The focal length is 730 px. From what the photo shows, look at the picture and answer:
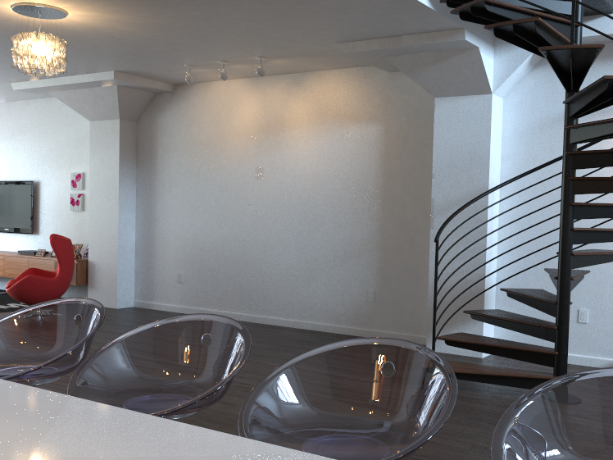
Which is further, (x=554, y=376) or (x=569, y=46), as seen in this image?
(x=554, y=376)

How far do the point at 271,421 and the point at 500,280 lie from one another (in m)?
5.71

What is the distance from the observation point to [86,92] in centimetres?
973

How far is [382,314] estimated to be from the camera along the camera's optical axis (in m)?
7.92

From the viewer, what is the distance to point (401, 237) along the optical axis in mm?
7788

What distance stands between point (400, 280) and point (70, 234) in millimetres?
5522

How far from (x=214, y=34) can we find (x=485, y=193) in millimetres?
2910

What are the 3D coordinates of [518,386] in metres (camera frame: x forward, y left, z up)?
(5.41, -1.61, -1.19)

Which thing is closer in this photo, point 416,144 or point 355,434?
point 355,434

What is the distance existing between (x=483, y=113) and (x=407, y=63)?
0.88 m

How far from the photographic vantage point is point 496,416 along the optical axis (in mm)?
4883

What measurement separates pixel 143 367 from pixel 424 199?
18.6 feet

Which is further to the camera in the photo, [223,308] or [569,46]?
[223,308]

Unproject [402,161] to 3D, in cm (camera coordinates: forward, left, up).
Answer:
(778, -103, 74)

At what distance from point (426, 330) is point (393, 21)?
322cm

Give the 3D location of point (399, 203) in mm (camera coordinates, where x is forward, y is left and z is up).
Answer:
(7798, -1003, 282)

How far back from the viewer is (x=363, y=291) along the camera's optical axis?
8055mm

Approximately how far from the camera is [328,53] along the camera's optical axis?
7.49 meters

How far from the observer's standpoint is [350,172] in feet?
26.8

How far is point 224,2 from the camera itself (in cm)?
583

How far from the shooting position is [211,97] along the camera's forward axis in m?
9.35

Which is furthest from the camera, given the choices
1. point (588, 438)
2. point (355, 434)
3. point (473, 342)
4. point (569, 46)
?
point (473, 342)

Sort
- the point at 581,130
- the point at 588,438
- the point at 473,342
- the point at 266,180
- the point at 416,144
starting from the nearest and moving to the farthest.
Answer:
the point at 588,438
the point at 581,130
the point at 473,342
the point at 416,144
the point at 266,180
